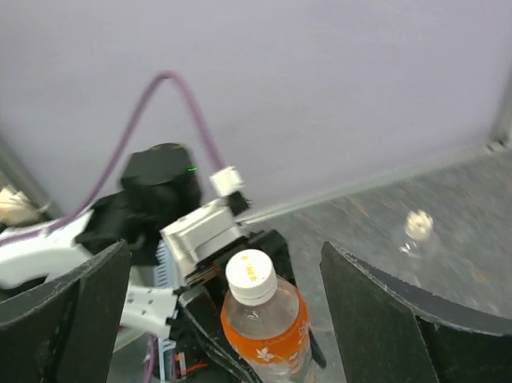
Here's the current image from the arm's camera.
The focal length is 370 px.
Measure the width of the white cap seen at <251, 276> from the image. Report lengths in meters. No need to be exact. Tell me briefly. The white cap seen at <251, 276> is roughly 0.03 meters across.
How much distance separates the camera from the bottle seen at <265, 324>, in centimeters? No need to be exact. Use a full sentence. The bottle seen at <265, 324> has a depth from the camera of 24 centimeters.
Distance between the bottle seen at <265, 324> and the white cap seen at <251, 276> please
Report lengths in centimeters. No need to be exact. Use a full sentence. The straight-line distance between the bottle seen at <265, 324> and the white cap seen at <251, 276> is 4 centimeters.
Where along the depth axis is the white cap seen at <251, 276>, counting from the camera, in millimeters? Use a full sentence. The white cap seen at <251, 276> appears at a camera distance of 218 millimeters.
